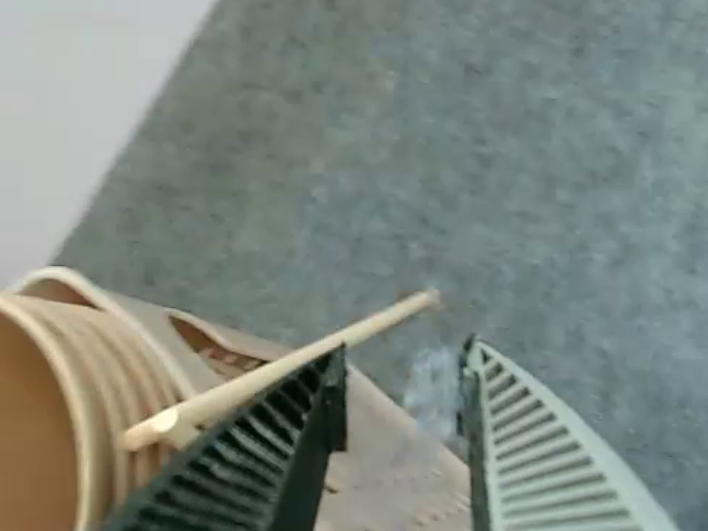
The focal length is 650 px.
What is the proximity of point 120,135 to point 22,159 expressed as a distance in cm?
5.4

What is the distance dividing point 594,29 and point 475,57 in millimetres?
52

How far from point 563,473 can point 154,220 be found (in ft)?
0.969

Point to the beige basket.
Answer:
(391, 505)

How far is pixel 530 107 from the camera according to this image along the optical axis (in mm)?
285

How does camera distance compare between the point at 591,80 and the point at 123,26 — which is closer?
the point at 591,80

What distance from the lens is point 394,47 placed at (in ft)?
1.046

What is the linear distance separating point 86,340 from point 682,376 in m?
0.206

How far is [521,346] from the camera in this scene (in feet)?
0.860

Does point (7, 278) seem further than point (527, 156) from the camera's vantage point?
Yes

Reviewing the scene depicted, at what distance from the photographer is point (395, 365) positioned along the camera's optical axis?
0.921ft

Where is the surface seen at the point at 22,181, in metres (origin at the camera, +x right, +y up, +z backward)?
(-0.169, 0.043, -0.340)

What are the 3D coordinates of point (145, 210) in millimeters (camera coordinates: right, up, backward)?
(-111, 29, -353)

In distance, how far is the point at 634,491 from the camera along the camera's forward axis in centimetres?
8.8

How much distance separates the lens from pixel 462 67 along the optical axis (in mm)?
302

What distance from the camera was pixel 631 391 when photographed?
0.243 m

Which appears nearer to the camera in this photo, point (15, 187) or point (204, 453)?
point (204, 453)

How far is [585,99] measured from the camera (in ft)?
0.906
